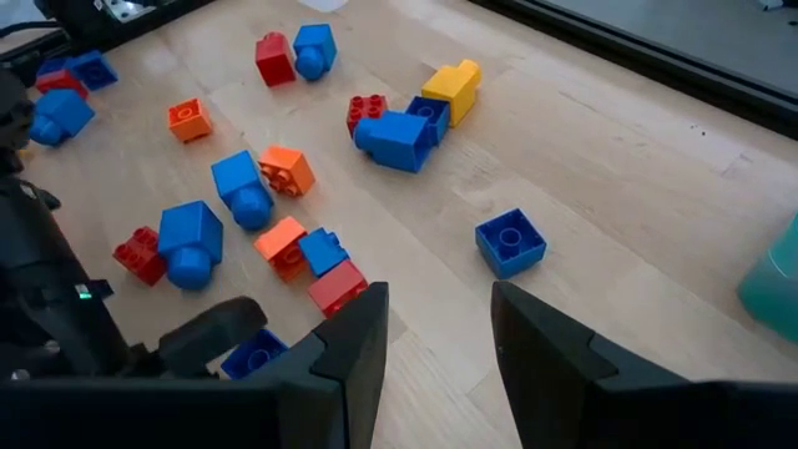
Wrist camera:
**Question:** If the blue cube at [511, 243] were exchanged with the red block at [272, 51], would the blue cube at [511, 243] have to travel leftward in the camera's view?
**Answer:** yes

**Question:** Would the red block at [272, 51] need a longer hook than the blue cube at [511, 243] to pull it in to the camera?
**Answer:** yes

**Question:** Suppose the camera were aimed squarely at the blue cube at [511, 243]. Which way, right or left, should it pan to center the red block at [272, 51]?
**Answer:** left

**Question:** If y increases upward from the bottom of the image, is the y of the blue cube at [511, 243] minus the y of the red block at [272, 51] positive or negative?
**Answer:** negative

**Question:** Which of the red block at [272, 51] or the blue cube at [511, 243] sits with a smaller gap to the image's upper border?
**Answer:** the red block

